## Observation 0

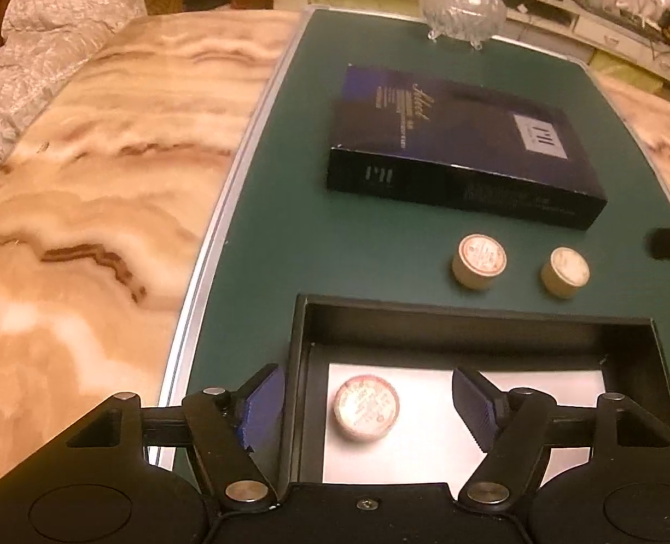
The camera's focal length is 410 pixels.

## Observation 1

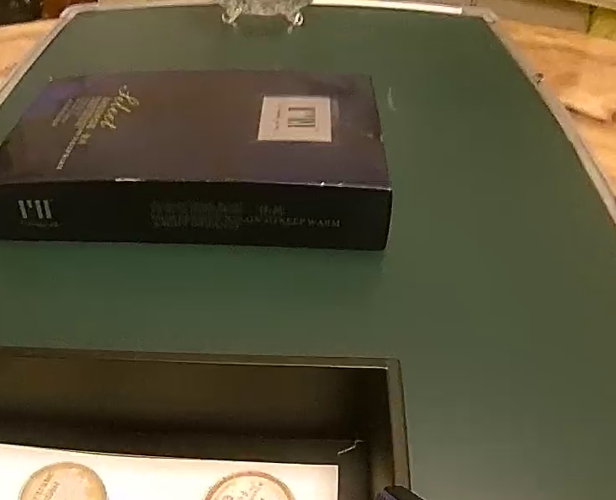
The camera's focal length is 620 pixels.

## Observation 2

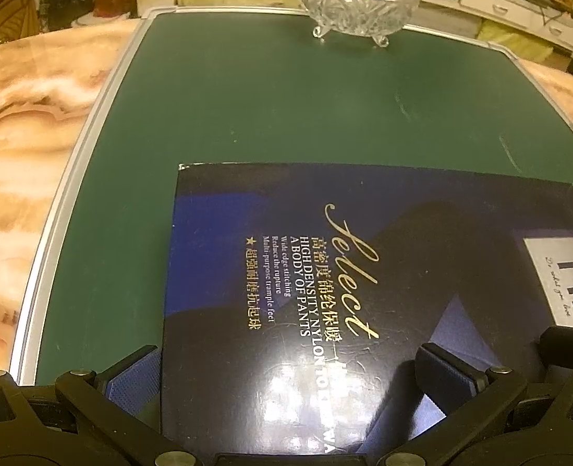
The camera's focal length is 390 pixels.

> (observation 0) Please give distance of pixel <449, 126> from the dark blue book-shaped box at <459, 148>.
roughly 0.037 metres
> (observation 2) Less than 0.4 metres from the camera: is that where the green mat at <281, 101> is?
yes
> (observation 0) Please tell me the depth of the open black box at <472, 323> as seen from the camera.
roughly 0.252 metres
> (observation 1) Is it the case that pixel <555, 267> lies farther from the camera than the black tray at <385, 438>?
yes
